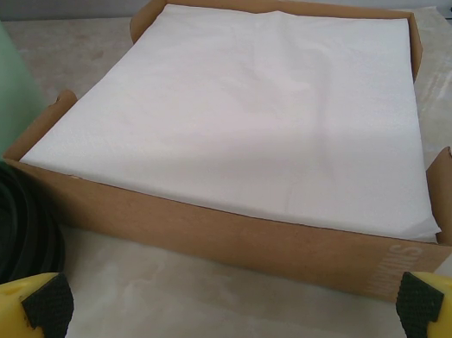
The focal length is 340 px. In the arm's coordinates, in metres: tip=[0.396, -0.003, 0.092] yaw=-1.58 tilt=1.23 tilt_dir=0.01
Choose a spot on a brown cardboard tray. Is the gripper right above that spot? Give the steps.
Brown cardboard tray: pixel (243, 240)
Where the gripper would land: (240, 334)
Offset right in the picture ≈ 0.002 m
Offset up in the picture ≈ 0.046 m
Picture right, in the arm's axes = (cos(yaw), sin(yaw)) = (cos(-1.58), sin(-1.58)) = (-0.009, -1.000)
Picture up, in the arm's axes = (-sin(yaw), cos(yaw)) = (1.000, -0.009)
Move = offset right × picture right + offset up × picture up = 0.002 × (-0.009, -1.000) + 0.046 × (1.000, -0.009) = (0.046, -0.002) m
Goal = tip + move = (0.396, -0.003) + (0.046, -0.002) = (0.442, -0.005) m
Distance to move = √(0.046² + (-0.002)²) = 0.046 m
Lined up (within 0.02 m)? 0.046 ≥ 0.02, so no
